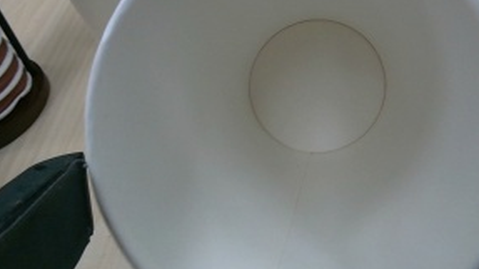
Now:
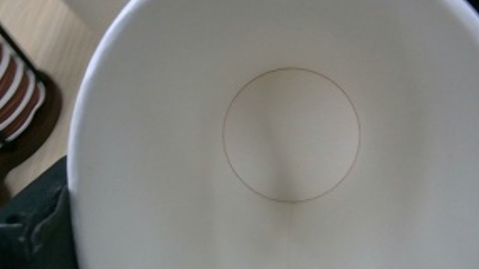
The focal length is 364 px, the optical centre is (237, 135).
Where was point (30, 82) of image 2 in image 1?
[19, 69]
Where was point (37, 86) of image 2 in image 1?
[25, 74]
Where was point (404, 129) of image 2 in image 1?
[408, 132]
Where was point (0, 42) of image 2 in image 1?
out of view
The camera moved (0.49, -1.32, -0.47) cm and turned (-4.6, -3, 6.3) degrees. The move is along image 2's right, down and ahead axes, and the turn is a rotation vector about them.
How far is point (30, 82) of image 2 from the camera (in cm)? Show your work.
Match in image 1: (19, 69)
Lens distortion: small
Without the rotation = (19, 69) rotated by (4.6, 3, -6.3) degrees = (34, 64)
Shift in y = 64 − 82 = -18 px
Pixels from centre = 64 − 135 = -71 px
Depth = (focal length × move down − pixels from centre × move ahead) ÷ shift = (364 × (-1.32) − (-71) × (-0.47)) ÷ (-18) = (-480.48 − 33.37) ÷ (-18) = -513.85 ÷ (-18) = 28.5 cm
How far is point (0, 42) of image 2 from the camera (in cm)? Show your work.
Match in image 1: out of view, so can't triangulate
Depth by eye ≈ 27.1 cm
